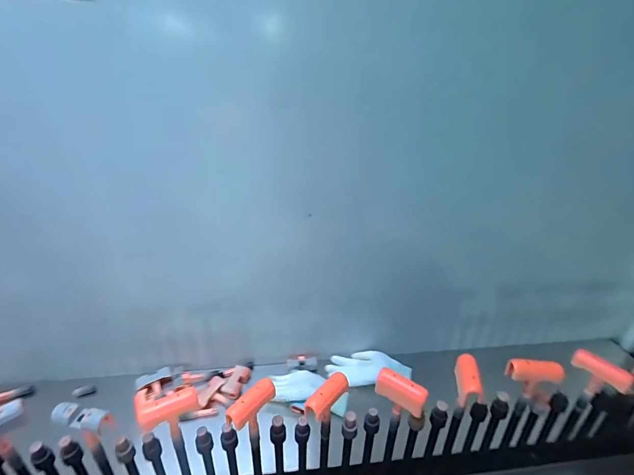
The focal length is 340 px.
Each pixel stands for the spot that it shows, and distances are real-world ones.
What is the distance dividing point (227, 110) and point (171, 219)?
0.951 feet

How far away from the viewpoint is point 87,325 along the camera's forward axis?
817 mm

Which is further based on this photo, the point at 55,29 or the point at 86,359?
the point at 86,359

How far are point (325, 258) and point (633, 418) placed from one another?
2.336ft

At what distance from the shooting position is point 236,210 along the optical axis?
0.827 meters

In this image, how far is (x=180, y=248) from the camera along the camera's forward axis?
0.822 meters

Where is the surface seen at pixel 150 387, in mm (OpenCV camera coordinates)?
(-392, 355, 792)

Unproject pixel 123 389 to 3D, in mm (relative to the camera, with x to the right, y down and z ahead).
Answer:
(-492, 388, 854)

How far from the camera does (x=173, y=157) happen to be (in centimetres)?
78.7

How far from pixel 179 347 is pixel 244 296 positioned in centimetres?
20.1

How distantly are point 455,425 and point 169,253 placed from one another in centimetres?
70.9

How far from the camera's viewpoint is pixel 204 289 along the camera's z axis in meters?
0.832

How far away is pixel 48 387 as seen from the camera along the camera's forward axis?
804 millimetres

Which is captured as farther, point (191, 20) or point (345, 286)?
point (345, 286)

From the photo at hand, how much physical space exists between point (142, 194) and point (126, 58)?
0.939 ft

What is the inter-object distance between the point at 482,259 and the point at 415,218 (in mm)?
190

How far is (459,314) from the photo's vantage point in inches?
34.42

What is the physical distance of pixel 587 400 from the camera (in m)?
0.601

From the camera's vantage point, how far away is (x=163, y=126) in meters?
0.761

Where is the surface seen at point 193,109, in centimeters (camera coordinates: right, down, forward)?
(-27.7, -28.8, 75.5)
